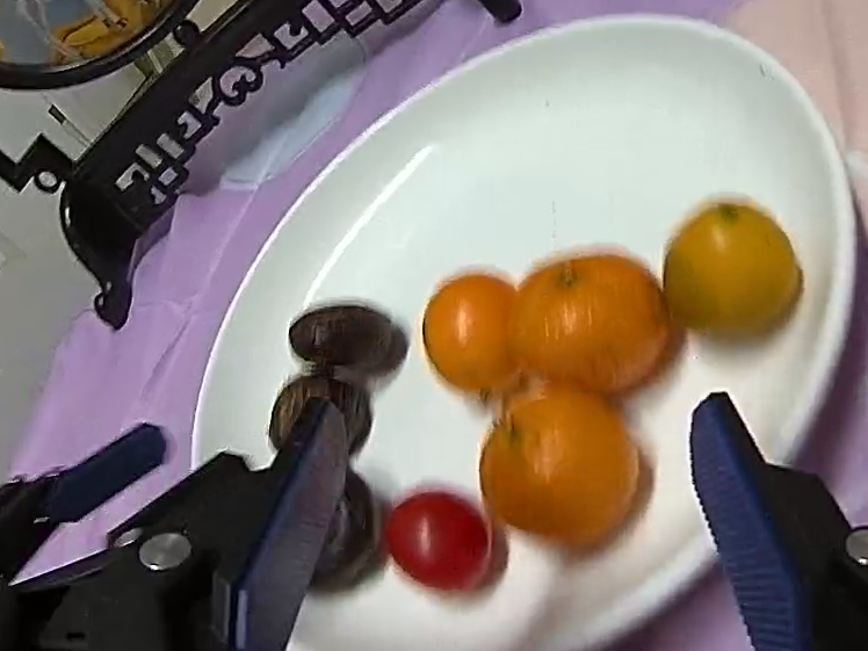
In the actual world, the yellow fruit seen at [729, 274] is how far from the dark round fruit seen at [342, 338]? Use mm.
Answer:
approx. 142 mm
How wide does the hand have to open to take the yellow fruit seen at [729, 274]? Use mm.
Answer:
approx. 36 mm
